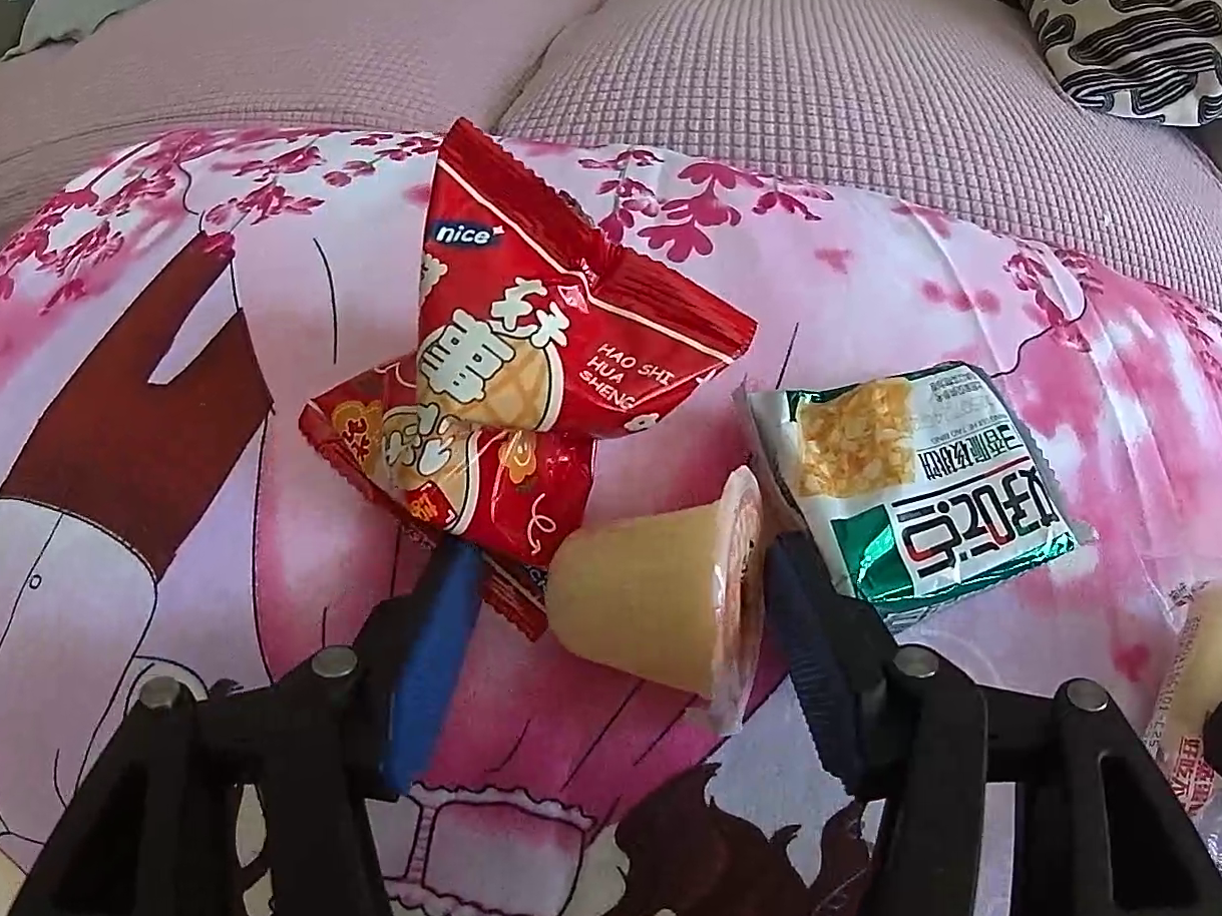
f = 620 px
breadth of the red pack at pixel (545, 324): 0.052 m.
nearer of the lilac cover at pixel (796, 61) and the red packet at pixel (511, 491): The red packet.
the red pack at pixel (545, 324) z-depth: 0.102 m.
